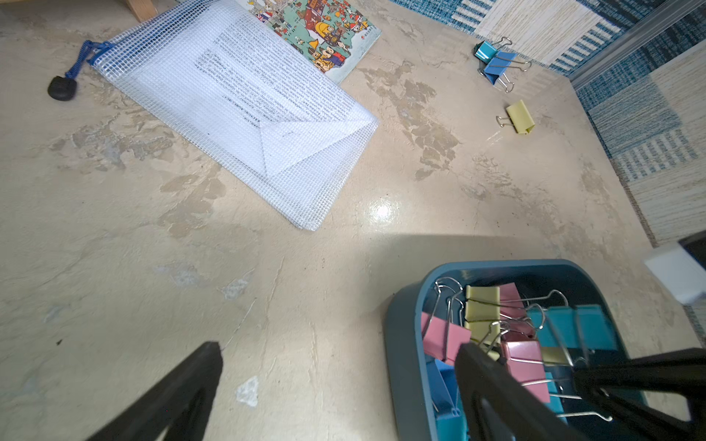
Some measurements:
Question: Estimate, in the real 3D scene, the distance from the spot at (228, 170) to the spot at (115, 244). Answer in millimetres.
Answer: around 95 mm

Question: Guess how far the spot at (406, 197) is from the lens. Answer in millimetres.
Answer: around 289 mm

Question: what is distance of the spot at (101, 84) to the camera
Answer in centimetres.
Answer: around 20.9 cm

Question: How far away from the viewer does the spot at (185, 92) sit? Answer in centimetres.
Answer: around 22.9 cm

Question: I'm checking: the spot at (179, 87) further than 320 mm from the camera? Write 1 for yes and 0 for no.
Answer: 0

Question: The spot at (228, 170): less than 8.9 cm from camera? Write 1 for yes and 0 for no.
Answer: 0

